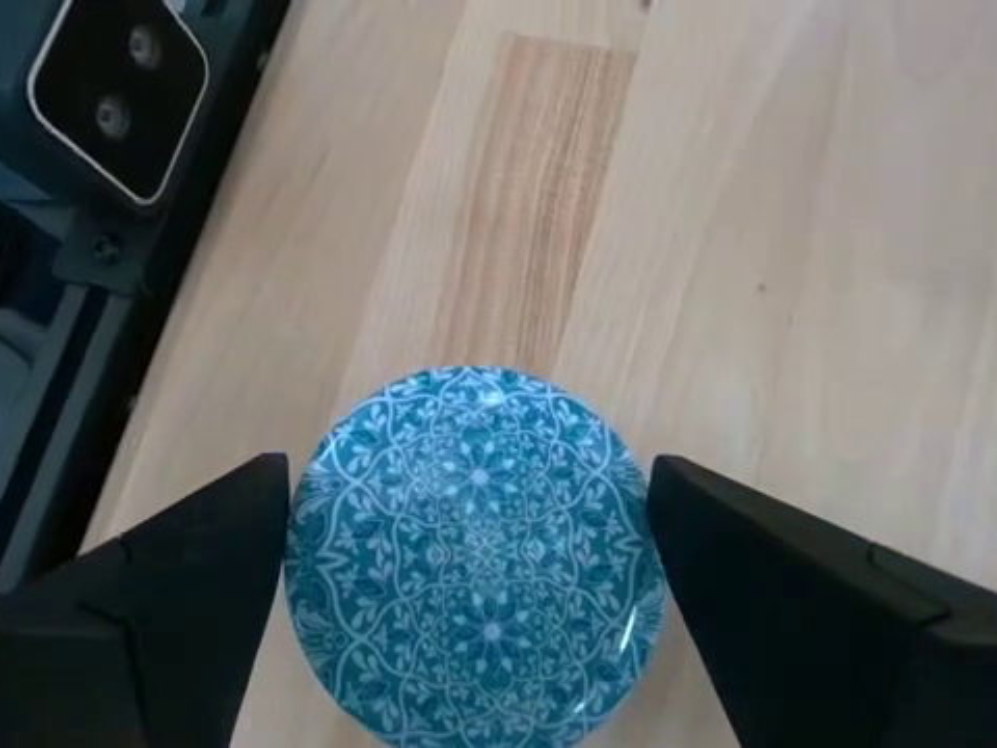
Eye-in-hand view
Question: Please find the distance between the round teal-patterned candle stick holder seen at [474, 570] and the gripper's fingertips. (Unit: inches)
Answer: Around 0.6 in, I'd say.

